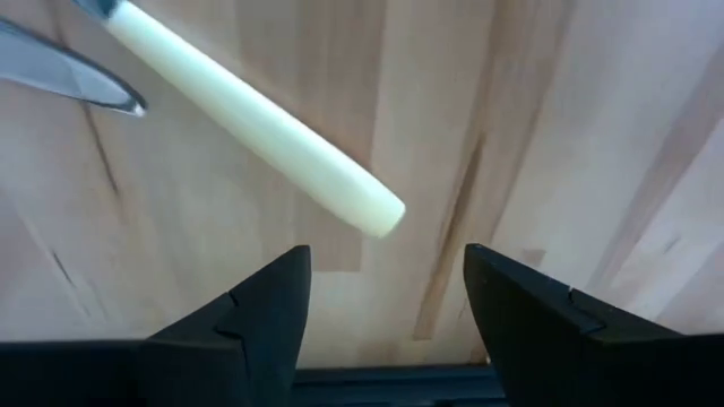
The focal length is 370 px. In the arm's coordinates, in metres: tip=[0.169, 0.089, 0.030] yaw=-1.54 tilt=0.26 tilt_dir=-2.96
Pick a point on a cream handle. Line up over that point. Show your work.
Cream handle: pixel (343, 187)
Spot straight below the gripper: (385, 200)
Offset right in the picture: about -0.016 m
Offset up in the picture: about 0.007 m
Picture right, in the arm's axes = (cos(yaw), sin(yaw)) = (cos(-1.54), sin(-1.54)) = (0.031, -1.000)
Picture up, in the arm's axes = (-sin(yaw), cos(yaw)) = (1.000, 0.031)
Move = offset right * picture right + offset up * picture up = -0.016 * (0.031, -1.000) + 0.007 * (1.000, 0.031) = (0.007, 0.016) m
New position = tip + move = (0.169, 0.089) + (0.007, 0.016) = (0.176, 0.105) m
Length of the move = sqrt(0.007^2 + 0.016^2) = 0.017 m
Already lined up (within 0.02 m)? 0.017 < 0.02, so yes
